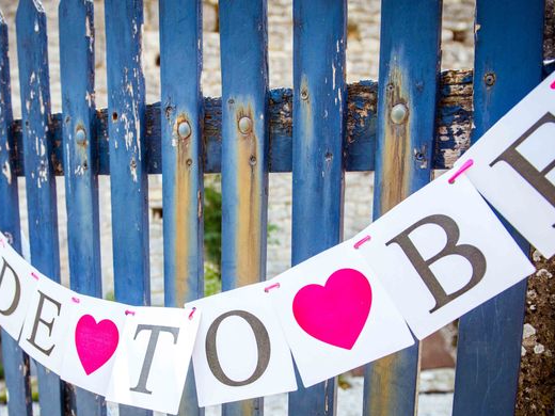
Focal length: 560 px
Does the point at (x=76, y=181) or the point at (x=363, y=324) sit farther from the camera?
Answer:
point at (x=76, y=181)
So how far is the point at (x=76, y=181) from the point at (x=376, y=328), in cm? Round it. Digits only.
Answer:
48
The white paper square at (x=432, y=245) — depth, in cm? Round it. Digits only.
Answer:
57
What's the z-distance of the point at (x=534, y=14) from the camera, in cm? Round it. Digits only.
Answer:
54
